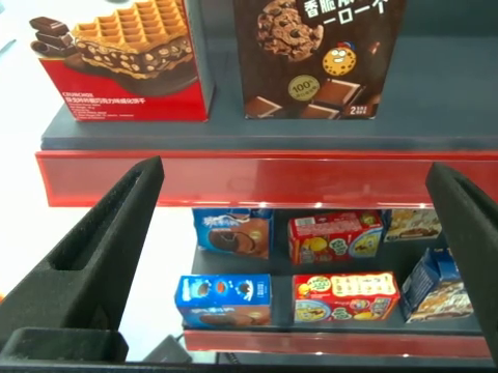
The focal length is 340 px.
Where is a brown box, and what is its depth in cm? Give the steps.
Location: (314, 42)
Endpoints: (240, 59), (389, 59)
Apparent size = 389 - 240 = 149 px
Actual size: about 8.9 cm
Depth = focal length * actual size / apparent size = 340 * 8.9 / 149 = 20.3 cm
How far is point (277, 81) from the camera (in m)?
0.217
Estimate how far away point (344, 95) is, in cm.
22.5
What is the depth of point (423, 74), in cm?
27.3
